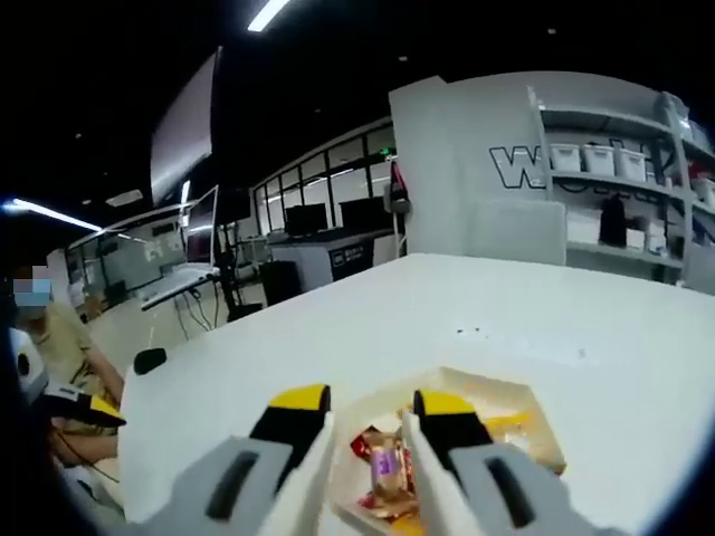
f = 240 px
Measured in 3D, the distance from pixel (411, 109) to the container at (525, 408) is 284 cm.
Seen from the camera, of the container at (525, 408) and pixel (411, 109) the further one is pixel (411, 109).
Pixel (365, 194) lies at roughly 366 cm from the camera.
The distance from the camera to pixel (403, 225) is 267 cm.
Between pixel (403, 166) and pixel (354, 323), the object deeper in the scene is pixel (403, 166).
